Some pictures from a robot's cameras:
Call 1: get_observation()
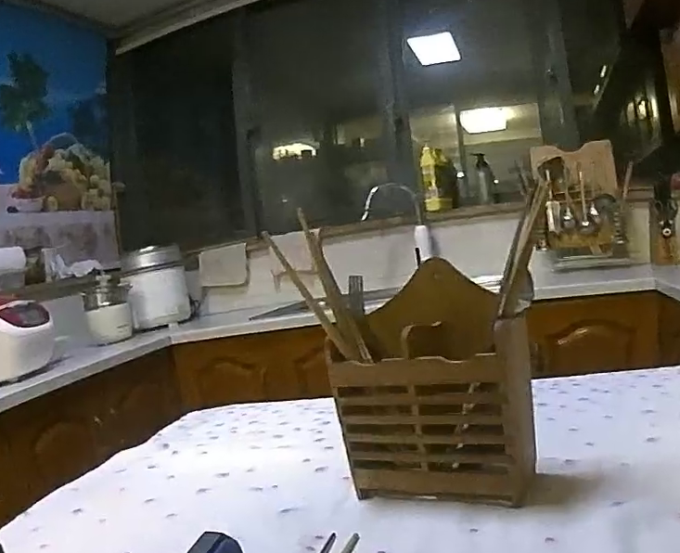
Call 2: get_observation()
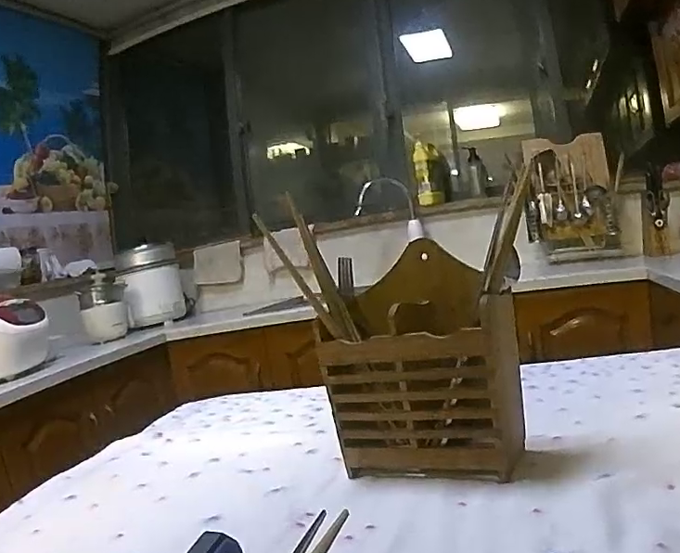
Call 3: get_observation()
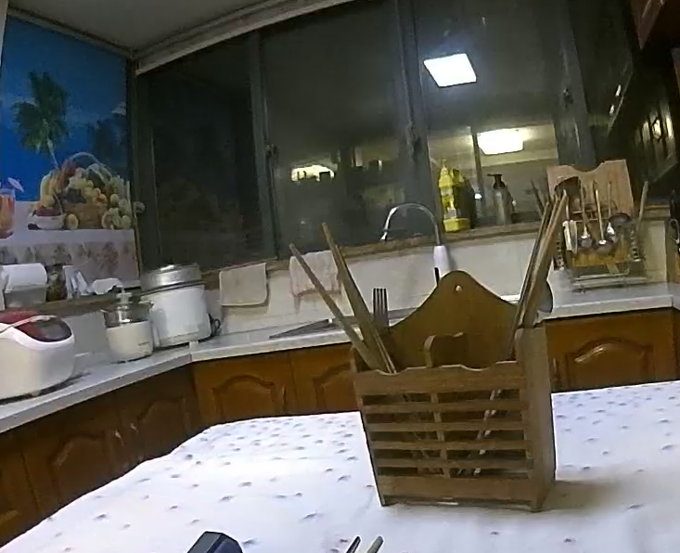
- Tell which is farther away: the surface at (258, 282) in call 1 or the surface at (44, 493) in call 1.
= surface at (258, 282) in call 1
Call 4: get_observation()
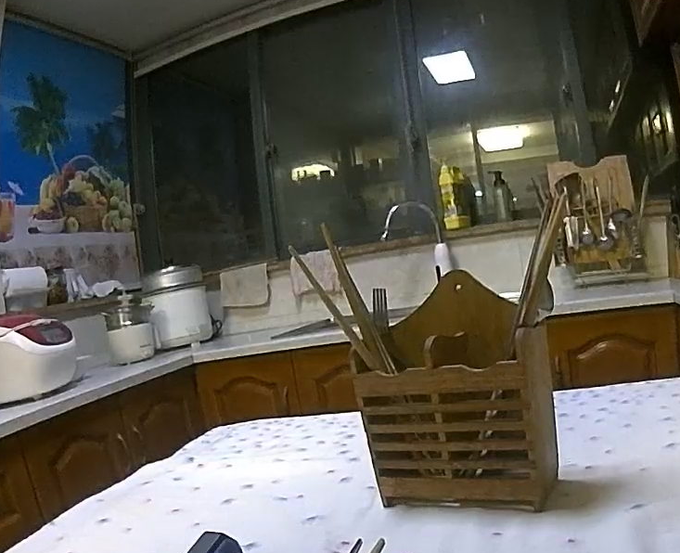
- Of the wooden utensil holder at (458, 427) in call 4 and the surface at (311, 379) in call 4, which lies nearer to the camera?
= wooden utensil holder at (458, 427) in call 4
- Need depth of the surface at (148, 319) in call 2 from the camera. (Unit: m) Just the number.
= 2.0
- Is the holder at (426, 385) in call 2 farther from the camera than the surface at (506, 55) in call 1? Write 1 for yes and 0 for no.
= 0
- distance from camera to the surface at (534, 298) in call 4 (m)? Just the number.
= 0.4
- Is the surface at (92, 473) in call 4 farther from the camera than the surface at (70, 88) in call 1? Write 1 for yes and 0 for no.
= 0
